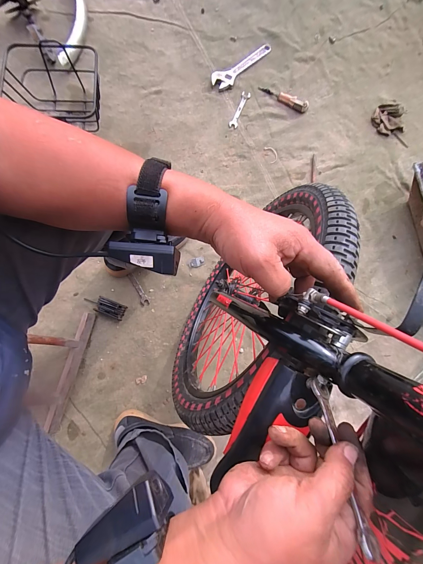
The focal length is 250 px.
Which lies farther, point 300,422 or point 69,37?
point 69,37

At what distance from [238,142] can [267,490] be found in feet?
2.964

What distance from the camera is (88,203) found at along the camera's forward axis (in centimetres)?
22.6

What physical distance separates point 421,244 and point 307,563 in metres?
0.940

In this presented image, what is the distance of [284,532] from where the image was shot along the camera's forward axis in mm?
157

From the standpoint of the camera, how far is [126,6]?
2.873 feet

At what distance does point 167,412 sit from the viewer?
686 mm

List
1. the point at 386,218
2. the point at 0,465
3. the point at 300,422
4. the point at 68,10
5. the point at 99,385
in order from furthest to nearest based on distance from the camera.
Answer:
the point at 68,10 → the point at 386,218 → the point at 99,385 → the point at 0,465 → the point at 300,422

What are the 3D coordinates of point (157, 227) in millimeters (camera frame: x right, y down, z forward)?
(-53, -53, 243)

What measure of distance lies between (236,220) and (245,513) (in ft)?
0.729

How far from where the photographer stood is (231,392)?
12.64 inches

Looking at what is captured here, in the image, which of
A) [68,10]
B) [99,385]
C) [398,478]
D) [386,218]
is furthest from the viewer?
[68,10]

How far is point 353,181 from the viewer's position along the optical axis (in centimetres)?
83.2

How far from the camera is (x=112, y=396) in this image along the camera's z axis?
687mm

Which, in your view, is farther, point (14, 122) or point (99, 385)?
point (99, 385)

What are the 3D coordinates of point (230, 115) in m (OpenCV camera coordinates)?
(0.064, -0.562, 0.838)

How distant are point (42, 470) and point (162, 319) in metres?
0.452

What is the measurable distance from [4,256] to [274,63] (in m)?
1.018

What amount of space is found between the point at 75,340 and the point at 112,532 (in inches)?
22.87

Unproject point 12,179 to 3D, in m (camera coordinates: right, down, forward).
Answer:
(-0.165, -0.085, 0.206)

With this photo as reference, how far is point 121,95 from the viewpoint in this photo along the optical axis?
2.763 ft

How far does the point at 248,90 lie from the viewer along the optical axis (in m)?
0.851

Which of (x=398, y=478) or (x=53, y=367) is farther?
(x=53, y=367)
